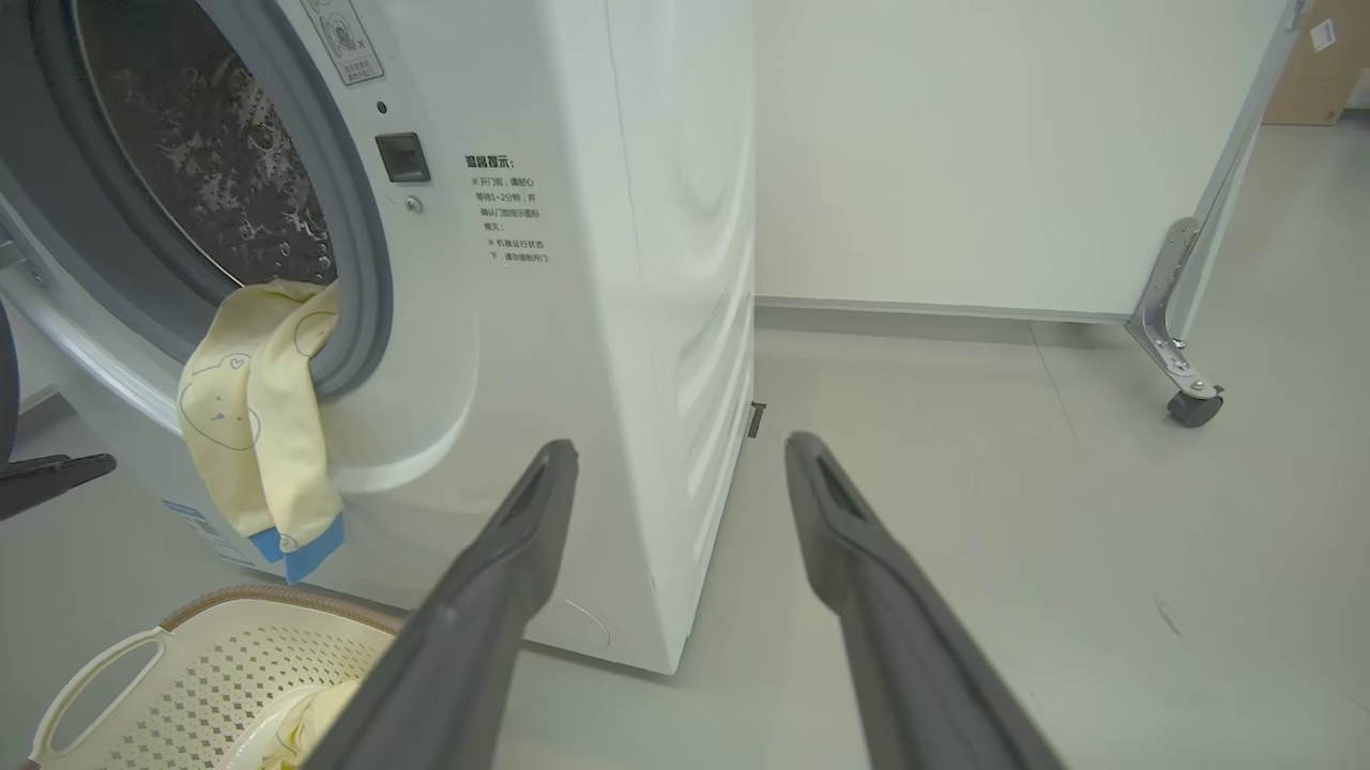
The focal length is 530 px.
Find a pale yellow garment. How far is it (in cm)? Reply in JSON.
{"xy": [244, 404], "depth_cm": 38.2}
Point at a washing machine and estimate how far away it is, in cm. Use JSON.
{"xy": [468, 156], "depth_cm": 21.9}
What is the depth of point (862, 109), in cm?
69.6
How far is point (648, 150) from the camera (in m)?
0.277
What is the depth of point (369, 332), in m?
0.324
